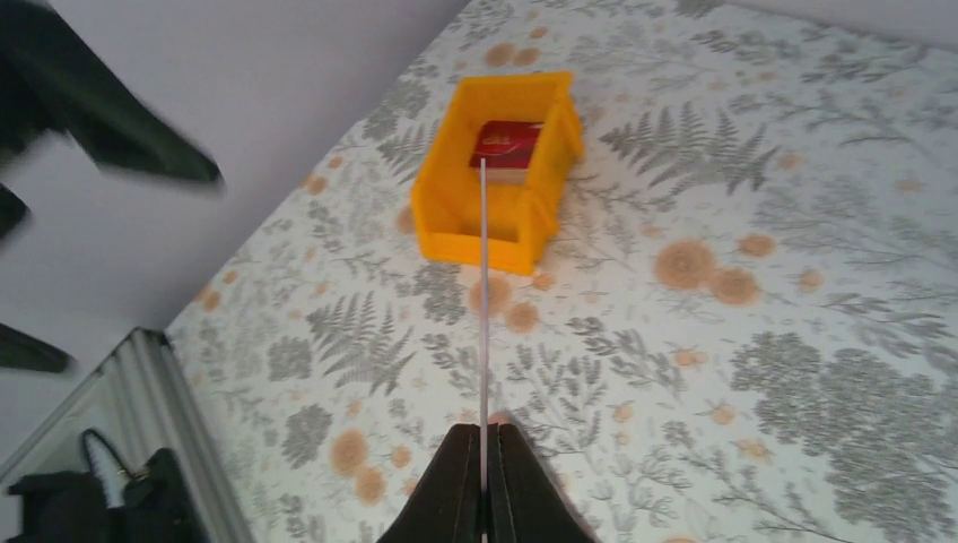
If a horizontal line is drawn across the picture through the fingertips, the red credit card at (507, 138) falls above it.
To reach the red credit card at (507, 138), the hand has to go right.
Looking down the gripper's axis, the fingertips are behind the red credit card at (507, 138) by 43 centimetres.
